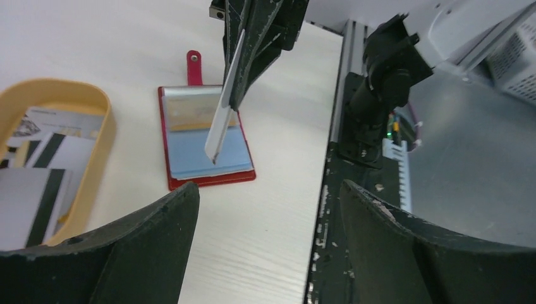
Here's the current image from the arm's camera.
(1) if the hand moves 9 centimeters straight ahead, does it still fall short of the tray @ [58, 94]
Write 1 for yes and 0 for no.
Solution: 1
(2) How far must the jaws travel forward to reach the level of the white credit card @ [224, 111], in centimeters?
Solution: 6.6 centimeters
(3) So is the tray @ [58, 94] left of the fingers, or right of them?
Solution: left
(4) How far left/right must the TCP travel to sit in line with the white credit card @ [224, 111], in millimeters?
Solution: left by 32 millimeters
